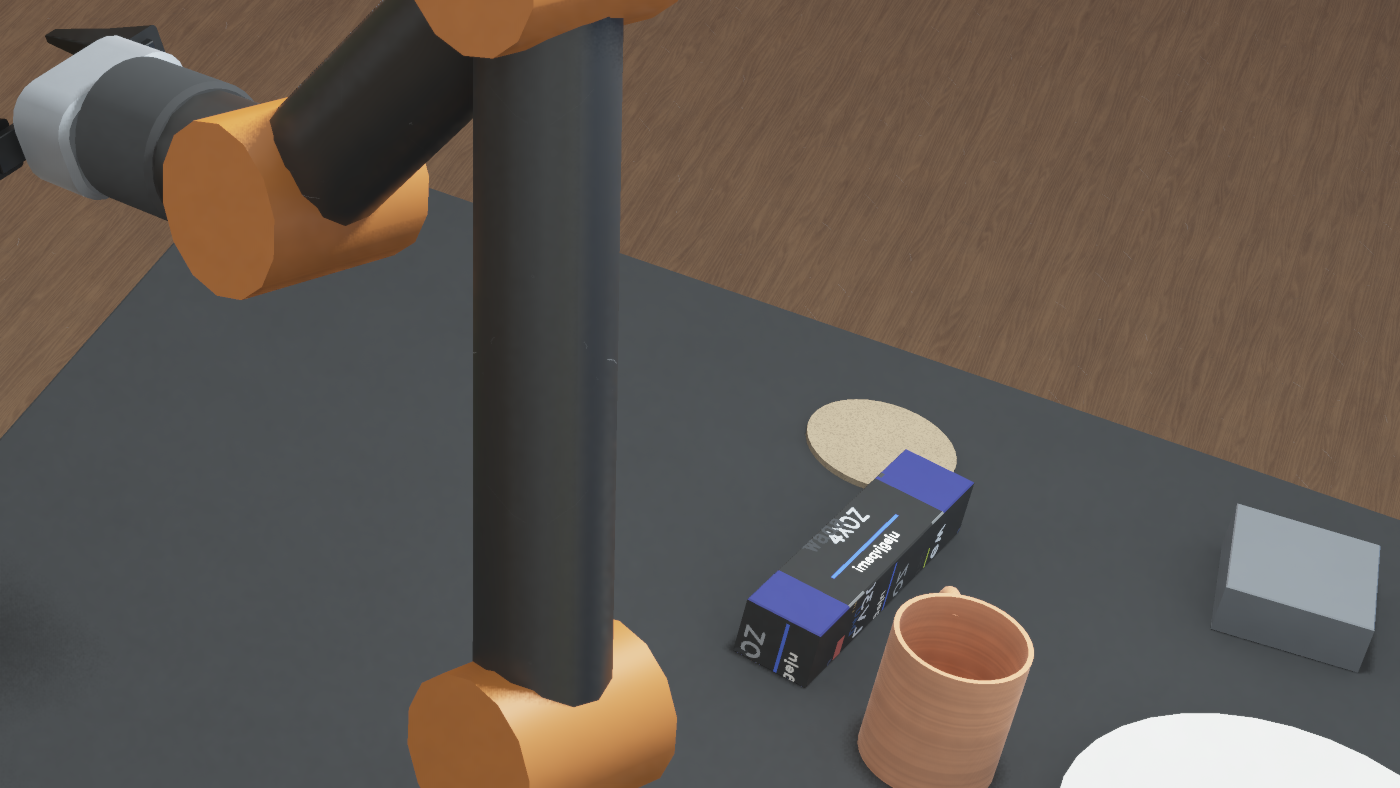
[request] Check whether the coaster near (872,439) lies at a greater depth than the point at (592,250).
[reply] Yes
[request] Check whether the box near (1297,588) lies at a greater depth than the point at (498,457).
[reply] Yes
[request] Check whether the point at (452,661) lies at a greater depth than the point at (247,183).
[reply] Yes
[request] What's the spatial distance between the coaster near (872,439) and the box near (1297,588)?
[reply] ~0.28 metres
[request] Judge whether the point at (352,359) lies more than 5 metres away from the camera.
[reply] No
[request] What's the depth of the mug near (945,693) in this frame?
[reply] ~1.91 metres
